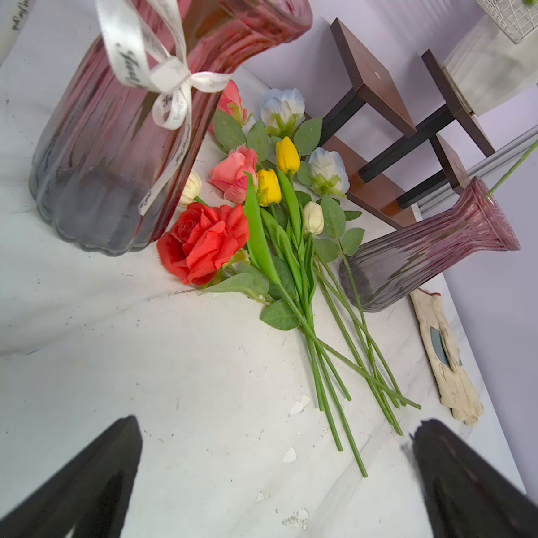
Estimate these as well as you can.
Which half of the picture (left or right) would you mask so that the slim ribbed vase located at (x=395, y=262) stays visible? left
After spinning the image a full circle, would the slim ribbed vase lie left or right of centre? right
